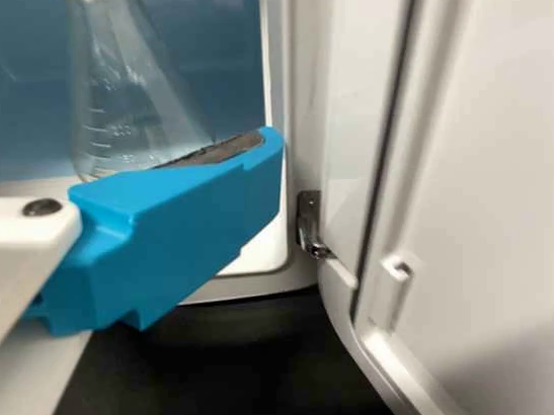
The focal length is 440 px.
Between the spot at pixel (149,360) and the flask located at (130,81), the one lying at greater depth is the flask located at (130,81).
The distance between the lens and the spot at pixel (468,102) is 10.4 cm.
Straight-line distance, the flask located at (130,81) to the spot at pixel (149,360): 22.2 cm.
